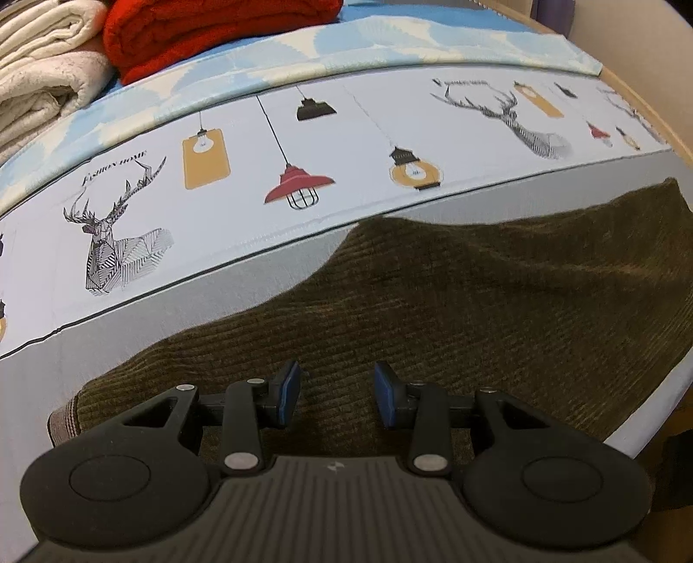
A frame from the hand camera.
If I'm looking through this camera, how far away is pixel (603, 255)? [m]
0.248m
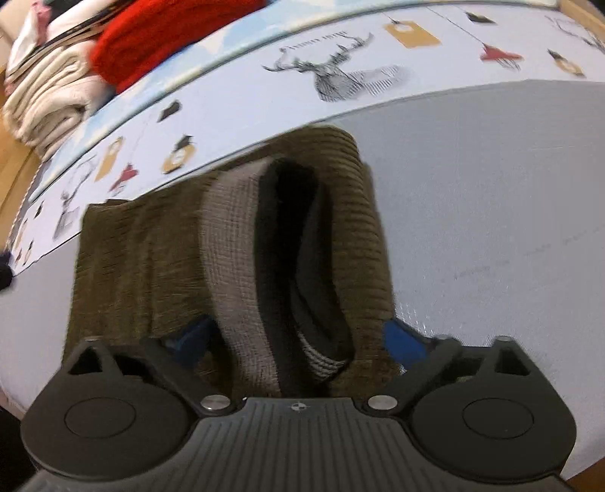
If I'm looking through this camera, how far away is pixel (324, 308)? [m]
0.142m
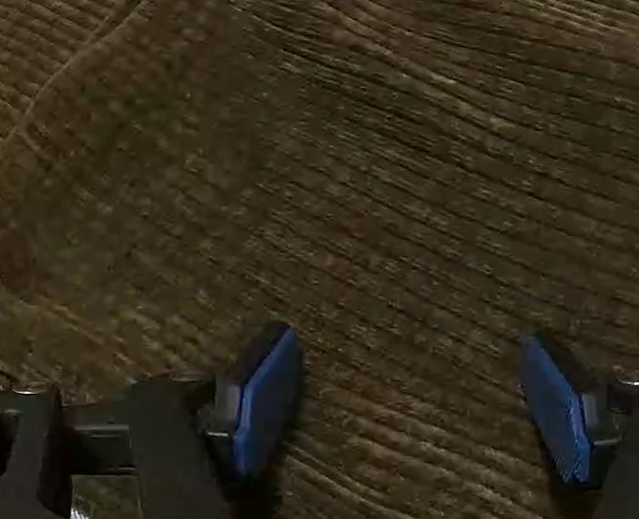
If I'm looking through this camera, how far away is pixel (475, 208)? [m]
0.175m
